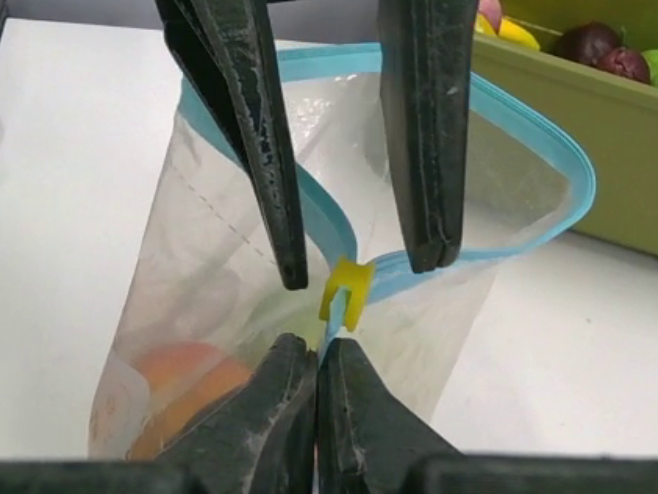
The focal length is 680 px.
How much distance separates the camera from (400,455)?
0.083m

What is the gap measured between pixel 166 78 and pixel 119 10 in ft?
0.458

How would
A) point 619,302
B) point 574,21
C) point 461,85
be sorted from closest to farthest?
1. point 461,85
2. point 619,302
3. point 574,21

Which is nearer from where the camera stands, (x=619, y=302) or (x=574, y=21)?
(x=619, y=302)

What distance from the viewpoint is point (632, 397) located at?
0.487 meters

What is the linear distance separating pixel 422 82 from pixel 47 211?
0.445 metres

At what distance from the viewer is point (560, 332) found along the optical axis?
51.5 cm

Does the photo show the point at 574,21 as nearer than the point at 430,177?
No

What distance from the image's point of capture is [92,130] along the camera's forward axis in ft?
1.861

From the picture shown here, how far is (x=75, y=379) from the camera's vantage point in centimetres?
41.5

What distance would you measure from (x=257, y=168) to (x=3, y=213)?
43.3 centimetres

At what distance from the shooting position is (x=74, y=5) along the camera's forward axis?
0.703 metres

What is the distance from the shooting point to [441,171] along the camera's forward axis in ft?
0.384

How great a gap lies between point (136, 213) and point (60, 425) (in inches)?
7.11

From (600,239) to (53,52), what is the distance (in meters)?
0.522

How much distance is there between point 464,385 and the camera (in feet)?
1.528

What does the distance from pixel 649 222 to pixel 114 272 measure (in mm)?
417

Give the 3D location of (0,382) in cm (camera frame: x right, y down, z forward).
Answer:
(-19.9, 8.2, 40.4)

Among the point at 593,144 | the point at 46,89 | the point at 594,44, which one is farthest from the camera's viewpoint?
the point at 594,44

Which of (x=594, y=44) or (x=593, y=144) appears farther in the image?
(x=594, y=44)

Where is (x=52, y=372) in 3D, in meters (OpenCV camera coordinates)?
(-0.171, 0.078, 0.414)

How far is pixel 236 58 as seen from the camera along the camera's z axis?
0.377ft

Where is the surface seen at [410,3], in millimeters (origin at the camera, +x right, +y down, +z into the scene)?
(14, -41, 116)
